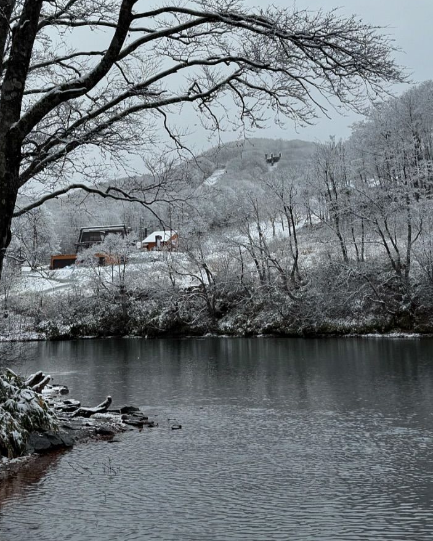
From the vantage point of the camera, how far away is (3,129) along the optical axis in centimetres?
1168

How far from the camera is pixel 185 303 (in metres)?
48.3

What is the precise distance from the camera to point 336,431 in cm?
1421

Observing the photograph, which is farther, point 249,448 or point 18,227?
point 18,227

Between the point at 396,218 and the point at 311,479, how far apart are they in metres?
38.0

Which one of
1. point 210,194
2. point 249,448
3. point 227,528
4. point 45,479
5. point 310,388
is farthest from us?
point 210,194

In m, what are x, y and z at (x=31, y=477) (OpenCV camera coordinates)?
(-2.72, 3.02, 10.63)

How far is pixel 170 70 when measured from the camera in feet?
39.0

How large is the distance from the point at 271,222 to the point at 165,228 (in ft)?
132

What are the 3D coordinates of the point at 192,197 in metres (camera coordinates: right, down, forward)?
(-0.47, -1.42, 14.07)

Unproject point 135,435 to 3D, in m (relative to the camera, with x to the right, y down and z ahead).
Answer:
(-1.60, 3.21, 14.37)

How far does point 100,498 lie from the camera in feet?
31.0

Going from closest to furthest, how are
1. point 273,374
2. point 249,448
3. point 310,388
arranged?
point 249,448 → point 310,388 → point 273,374

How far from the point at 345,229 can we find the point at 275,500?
43346 millimetres

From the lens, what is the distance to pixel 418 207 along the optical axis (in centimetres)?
4372

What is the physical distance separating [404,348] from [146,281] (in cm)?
2275

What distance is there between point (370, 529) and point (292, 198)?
4648 centimetres

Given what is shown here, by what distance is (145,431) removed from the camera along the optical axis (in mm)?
14885

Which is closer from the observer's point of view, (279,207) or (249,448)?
(249,448)

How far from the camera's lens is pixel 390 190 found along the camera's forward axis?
46.1 metres

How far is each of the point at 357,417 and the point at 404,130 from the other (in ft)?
135

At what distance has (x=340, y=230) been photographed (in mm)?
51388

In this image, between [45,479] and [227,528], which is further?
[45,479]
